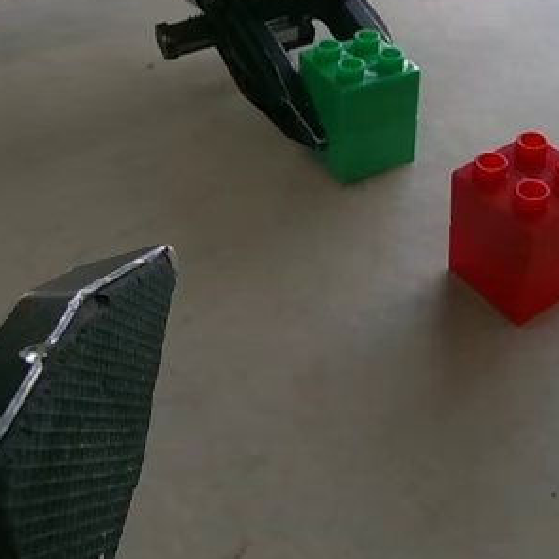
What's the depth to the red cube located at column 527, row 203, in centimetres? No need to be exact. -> 19 centimetres
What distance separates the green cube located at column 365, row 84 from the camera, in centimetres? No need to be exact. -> 24 centimetres
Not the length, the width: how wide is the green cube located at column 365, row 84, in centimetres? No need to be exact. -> 3 centimetres
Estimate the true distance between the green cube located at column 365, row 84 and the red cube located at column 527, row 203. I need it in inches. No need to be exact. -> 3 inches
